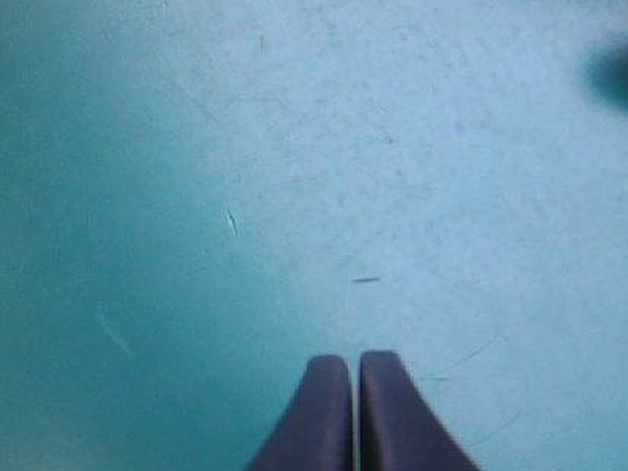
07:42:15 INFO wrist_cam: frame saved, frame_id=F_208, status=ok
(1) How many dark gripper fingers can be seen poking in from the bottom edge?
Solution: There are two gripper fingers.
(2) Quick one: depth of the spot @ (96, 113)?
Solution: 10.5in.
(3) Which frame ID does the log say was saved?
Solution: F_208
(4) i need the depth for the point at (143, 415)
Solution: 9.5in.
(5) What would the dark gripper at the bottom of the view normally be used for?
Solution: It is used for grasping and holding things.
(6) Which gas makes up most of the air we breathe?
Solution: Nitrogen
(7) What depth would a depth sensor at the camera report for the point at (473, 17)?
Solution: 10.6in.
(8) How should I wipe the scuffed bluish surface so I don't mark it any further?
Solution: Gently, with a soft cloth
